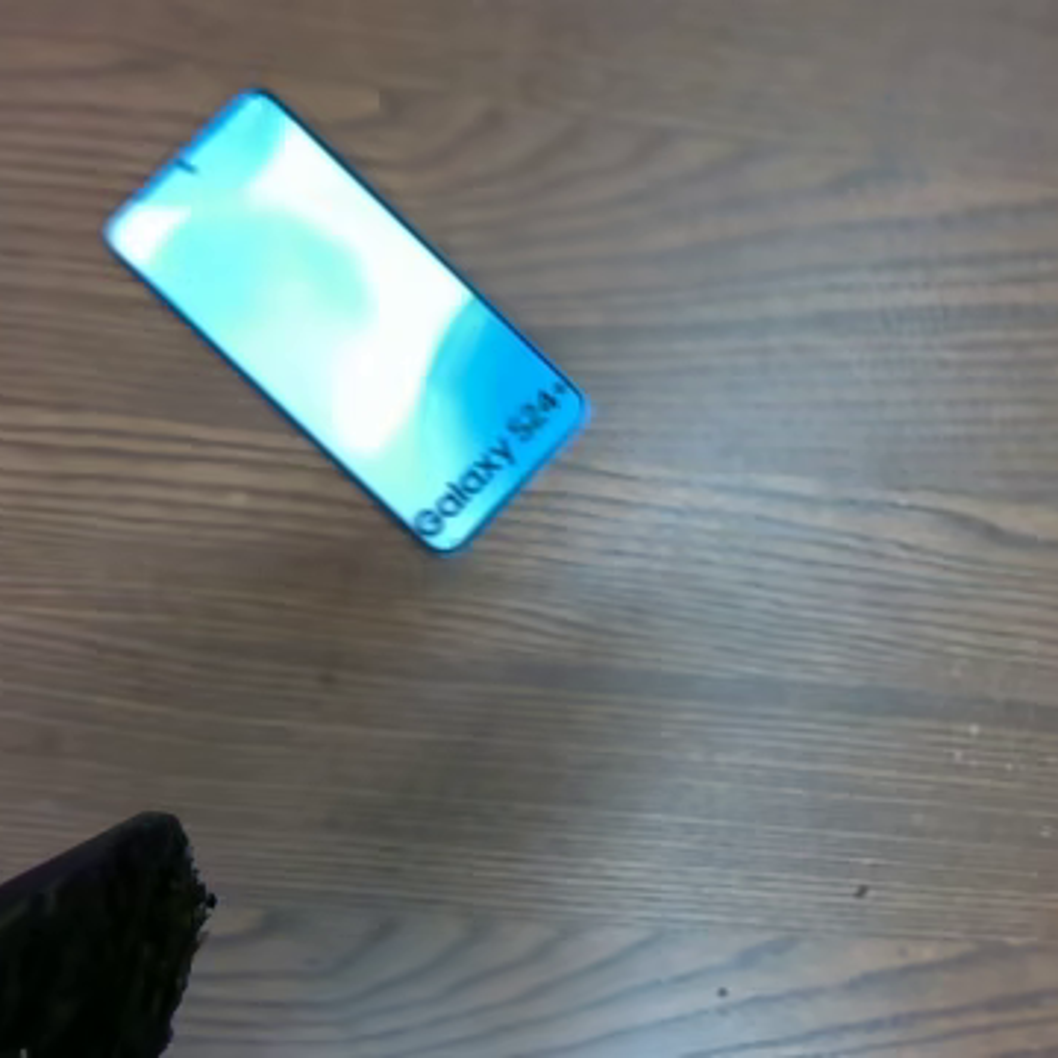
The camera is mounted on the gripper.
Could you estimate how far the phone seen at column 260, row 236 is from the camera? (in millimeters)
Around 312 mm.
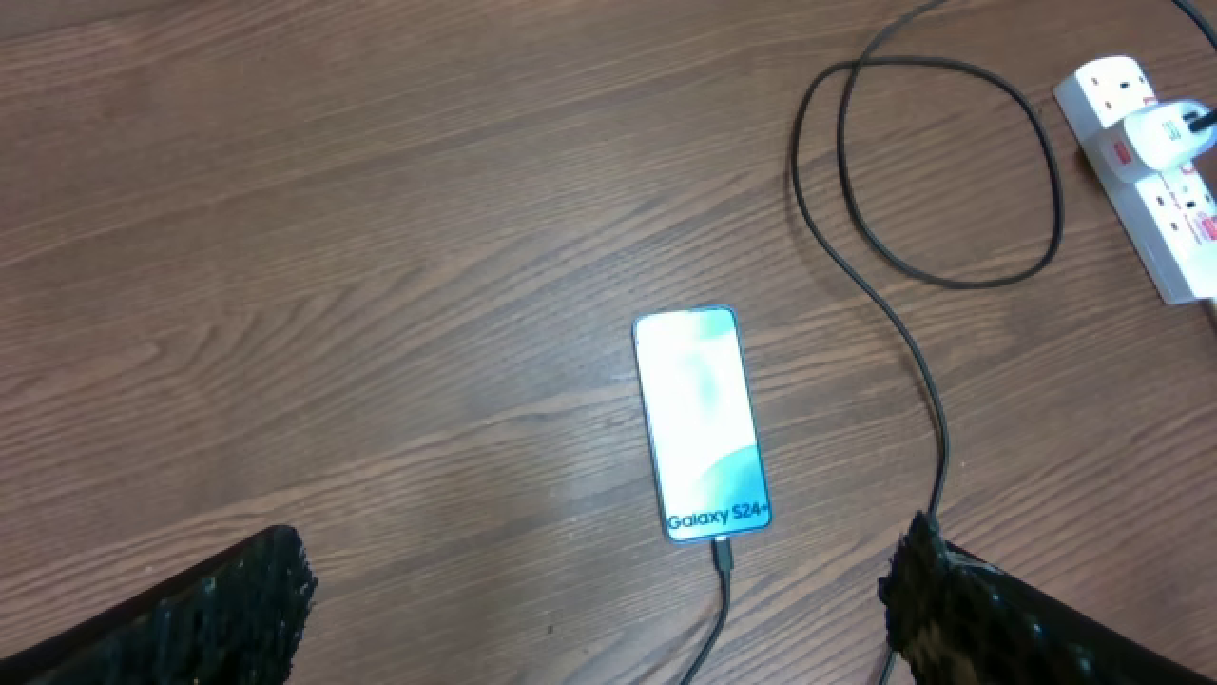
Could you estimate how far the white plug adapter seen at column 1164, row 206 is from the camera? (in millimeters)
Around 478 mm.
